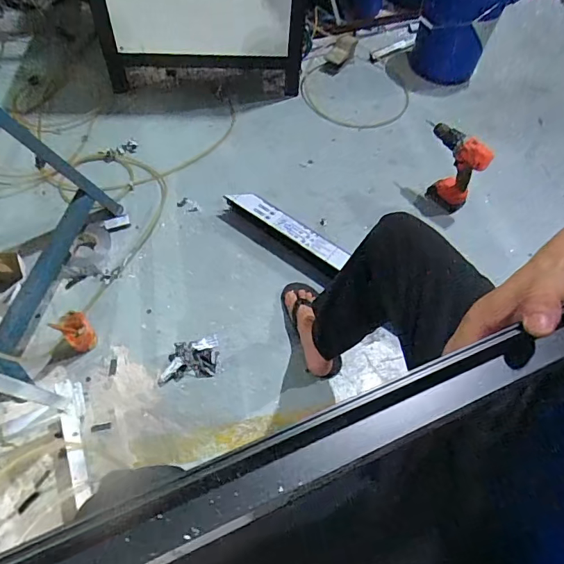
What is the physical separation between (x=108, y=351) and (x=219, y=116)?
38.70 inches

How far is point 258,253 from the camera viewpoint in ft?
4.289

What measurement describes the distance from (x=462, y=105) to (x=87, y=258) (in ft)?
4.936

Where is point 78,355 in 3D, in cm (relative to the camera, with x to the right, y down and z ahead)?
(-50.0, 18.2, 110.3)

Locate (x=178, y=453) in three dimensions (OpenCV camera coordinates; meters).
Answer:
(-0.231, 0.381, 1.001)

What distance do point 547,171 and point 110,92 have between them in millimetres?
1588

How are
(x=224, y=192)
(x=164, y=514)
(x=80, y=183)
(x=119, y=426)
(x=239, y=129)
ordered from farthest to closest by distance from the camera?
(x=239, y=129) → (x=224, y=192) → (x=80, y=183) → (x=119, y=426) → (x=164, y=514)

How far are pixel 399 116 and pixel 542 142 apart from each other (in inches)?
20.70

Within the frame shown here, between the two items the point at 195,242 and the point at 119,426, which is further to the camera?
the point at 195,242

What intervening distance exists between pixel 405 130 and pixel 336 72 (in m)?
0.396

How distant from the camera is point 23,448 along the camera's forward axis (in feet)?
3.264

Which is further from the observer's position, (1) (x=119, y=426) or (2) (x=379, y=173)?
(2) (x=379, y=173)

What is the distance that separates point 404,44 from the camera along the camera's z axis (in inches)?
77.40

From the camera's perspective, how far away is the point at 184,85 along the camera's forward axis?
1.657m

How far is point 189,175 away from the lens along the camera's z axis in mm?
1439

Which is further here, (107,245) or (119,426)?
(107,245)

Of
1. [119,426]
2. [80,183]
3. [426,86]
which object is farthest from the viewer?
[426,86]

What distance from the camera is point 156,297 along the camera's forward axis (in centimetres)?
122.1

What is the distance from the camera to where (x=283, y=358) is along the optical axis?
1.129 metres

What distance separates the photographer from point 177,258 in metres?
1.298

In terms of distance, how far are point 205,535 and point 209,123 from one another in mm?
1590

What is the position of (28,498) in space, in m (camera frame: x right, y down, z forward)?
(-0.526, 0.448, 0.932)

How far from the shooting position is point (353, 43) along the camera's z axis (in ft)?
6.236
